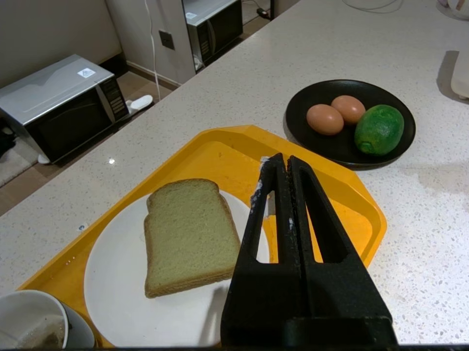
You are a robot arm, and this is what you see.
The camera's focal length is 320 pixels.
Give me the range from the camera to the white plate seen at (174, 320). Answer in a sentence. The camera sees the white plate seen at (174, 320) at a depth of 0.331 m.
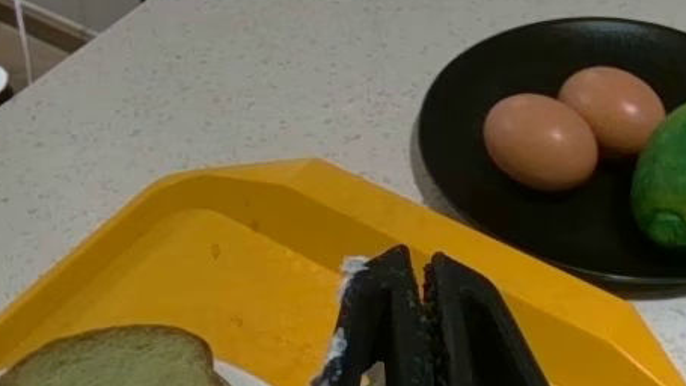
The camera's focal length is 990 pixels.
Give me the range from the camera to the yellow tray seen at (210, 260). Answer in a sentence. The camera sees the yellow tray seen at (210, 260) at a depth of 0.484 m.
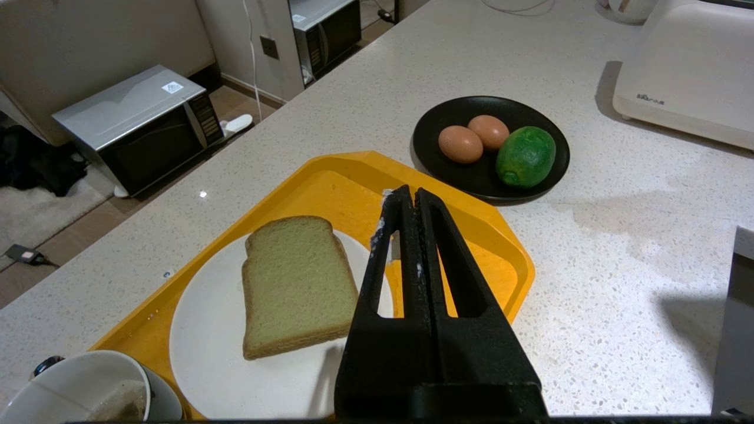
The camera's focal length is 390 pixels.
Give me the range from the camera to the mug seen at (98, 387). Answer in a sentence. The camera sees the mug seen at (98, 387) at a depth of 0.284 m.
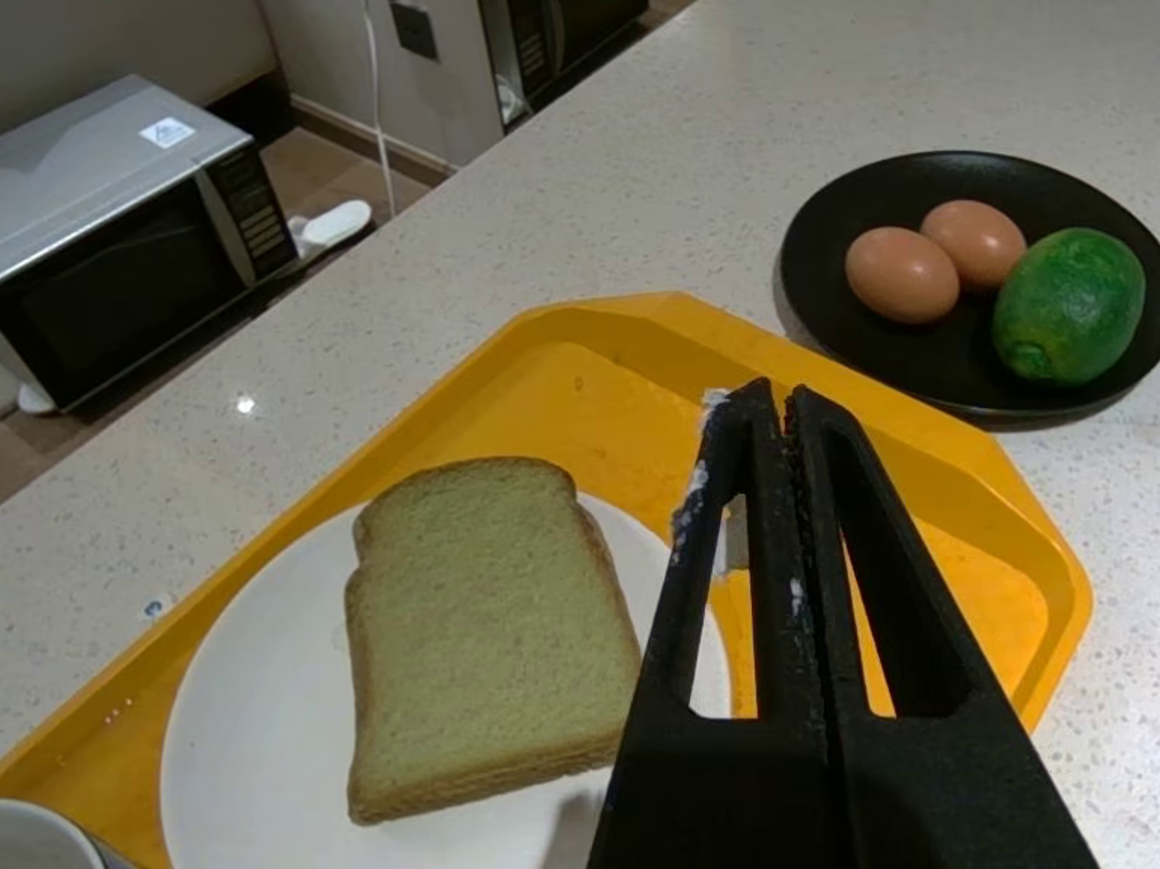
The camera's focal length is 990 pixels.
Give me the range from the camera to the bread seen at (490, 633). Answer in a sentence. The camera sees the bread seen at (490, 633) at a depth of 0.374 m.
